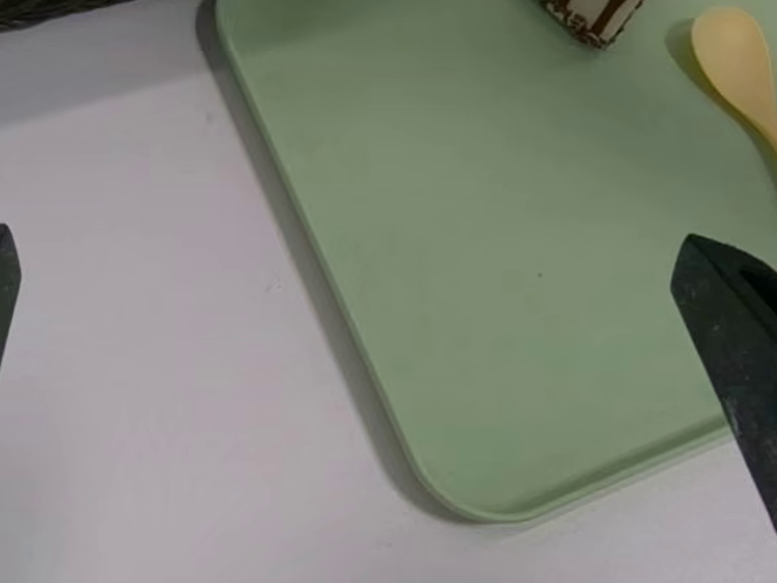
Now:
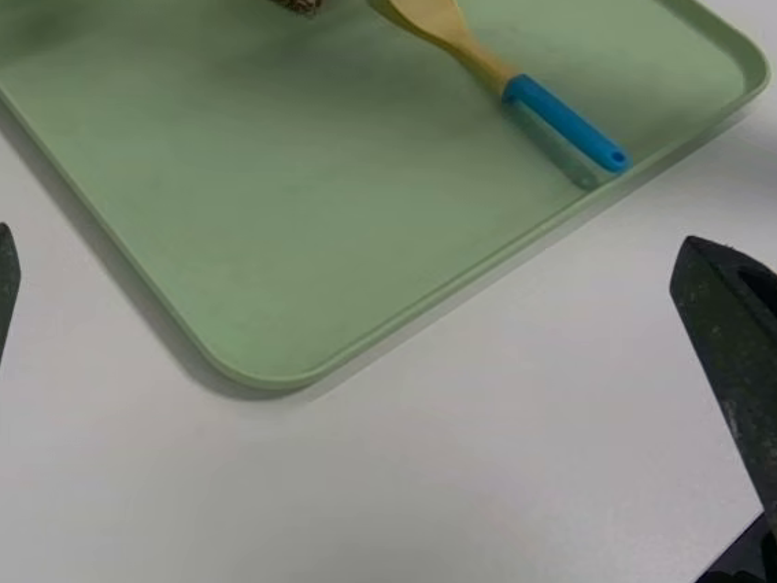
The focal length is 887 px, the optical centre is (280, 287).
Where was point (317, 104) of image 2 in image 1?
[585, 170]
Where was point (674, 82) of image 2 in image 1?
out of view
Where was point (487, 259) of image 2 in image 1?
hidden
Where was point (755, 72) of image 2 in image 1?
out of view
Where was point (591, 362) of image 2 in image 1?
out of view
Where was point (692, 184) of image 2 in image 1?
out of view
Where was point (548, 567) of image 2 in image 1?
out of view
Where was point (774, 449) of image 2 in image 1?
on the gripper
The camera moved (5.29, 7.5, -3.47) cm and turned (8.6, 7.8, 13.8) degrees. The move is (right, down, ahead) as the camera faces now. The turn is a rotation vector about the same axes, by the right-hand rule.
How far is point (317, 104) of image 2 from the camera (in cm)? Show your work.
Match in image 1: (585, 170)
Lens distortion: small
Corrected for the turn = (585, 170) rotated by (-8.6, -7.8, -13.8) degrees = (434, 253)
Parallax in y = 253 - 104 = 149 px
Pixels from centre = 253 - 287 = -34 px
Depth = (focal length * move down - pixels from centre * move ahead) / parallax = (887 * 7.5 - (-34) * (-3.47)) / 149 = (6652.5 - 117.98) / 149 = 6534.52 / 149 = 43.9 cm
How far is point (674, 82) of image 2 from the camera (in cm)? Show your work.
Match in image 1: out of view, so can't triangulate
Depth ~ 48.7 cm
